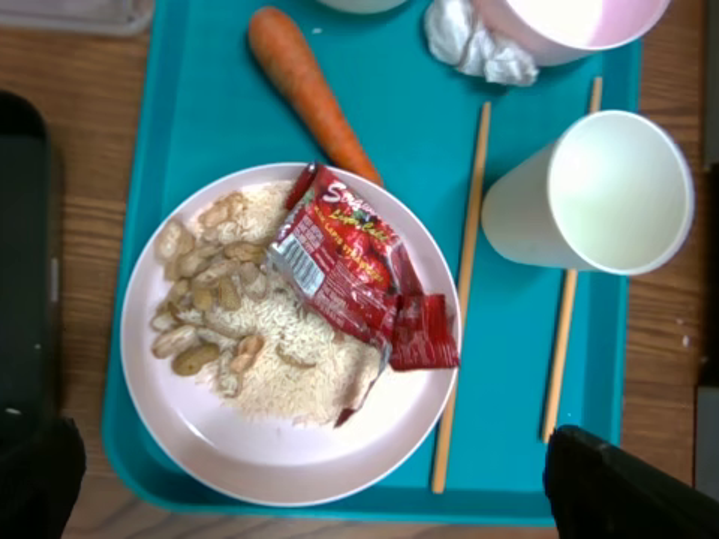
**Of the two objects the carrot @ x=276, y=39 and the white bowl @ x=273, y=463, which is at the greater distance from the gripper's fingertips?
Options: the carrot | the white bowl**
the carrot

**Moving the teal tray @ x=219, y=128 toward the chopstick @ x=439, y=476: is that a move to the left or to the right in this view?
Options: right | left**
right

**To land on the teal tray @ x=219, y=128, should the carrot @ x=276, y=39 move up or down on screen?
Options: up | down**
down

